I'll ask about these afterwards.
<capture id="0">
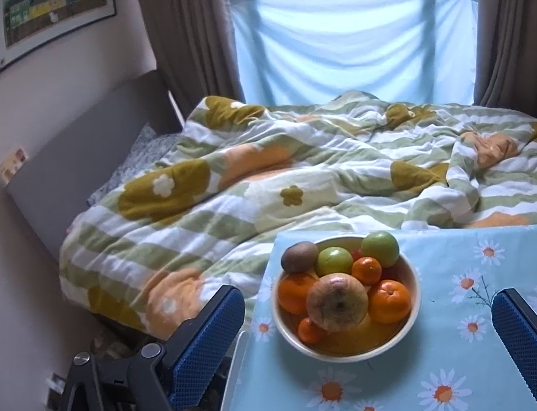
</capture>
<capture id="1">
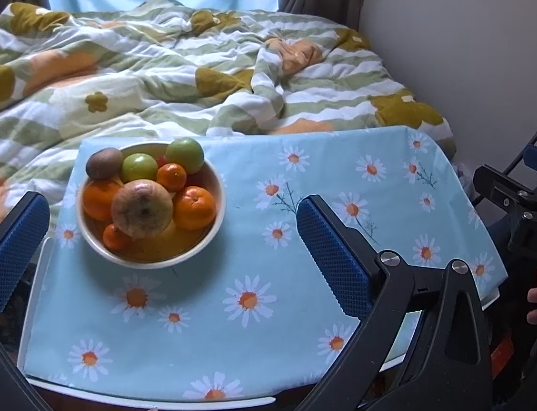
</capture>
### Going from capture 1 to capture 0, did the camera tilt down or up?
up

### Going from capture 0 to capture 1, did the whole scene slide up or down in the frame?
up

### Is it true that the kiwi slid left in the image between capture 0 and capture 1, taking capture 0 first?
yes

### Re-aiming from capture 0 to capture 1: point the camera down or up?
down

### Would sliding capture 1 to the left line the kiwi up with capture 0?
no

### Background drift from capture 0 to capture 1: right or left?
left

